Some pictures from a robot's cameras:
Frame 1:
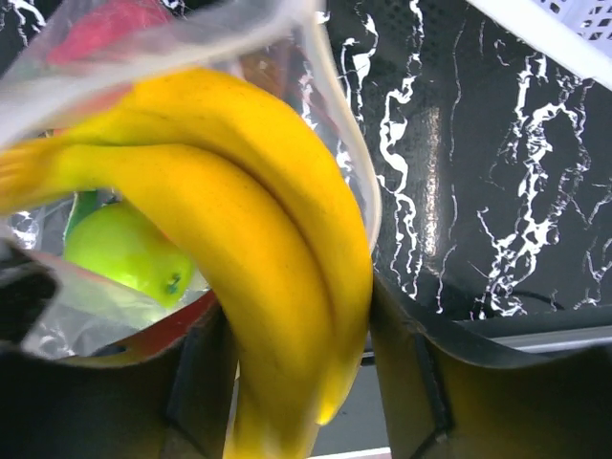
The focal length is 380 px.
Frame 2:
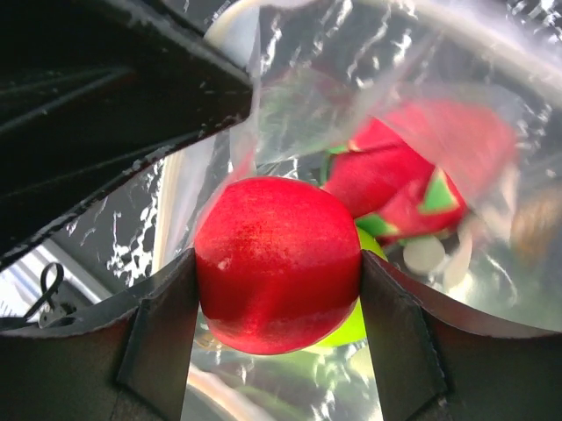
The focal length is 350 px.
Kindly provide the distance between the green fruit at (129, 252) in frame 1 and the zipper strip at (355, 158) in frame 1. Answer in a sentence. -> They're about 19.4 centimetres apart.
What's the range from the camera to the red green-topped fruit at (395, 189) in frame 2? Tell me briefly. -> Close to 20.6 centimetres.
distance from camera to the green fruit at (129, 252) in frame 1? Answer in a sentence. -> It's about 22.5 centimetres away.
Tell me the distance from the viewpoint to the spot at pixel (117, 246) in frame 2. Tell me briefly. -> Roughly 41.1 centimetres from the viewpoint.
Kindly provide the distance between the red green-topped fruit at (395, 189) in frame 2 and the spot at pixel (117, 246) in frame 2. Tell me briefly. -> Looks like 34.1 centimetres.
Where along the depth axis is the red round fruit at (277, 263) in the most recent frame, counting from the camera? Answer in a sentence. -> That's 11.9 centimetres.
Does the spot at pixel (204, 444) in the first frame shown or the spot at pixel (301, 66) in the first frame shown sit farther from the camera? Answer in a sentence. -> The spot at pixel (301, 66) in the first frame shown, it's more distant.
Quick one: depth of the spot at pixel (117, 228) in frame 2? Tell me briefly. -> Roughly 41.3 centimetres.
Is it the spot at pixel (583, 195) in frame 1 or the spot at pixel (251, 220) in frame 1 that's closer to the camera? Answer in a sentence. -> The spot at pixel (251, 220) in frame 1 is closest.
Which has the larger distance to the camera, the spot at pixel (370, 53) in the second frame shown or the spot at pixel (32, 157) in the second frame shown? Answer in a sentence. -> It's the spot at pixel (370, 53) in the second frame shown.
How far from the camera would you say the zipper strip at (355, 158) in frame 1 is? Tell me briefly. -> Roughly 32.3 centimetres from the viewpoint.
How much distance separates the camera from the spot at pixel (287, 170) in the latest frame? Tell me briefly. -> Close to 33.3 centimetres.
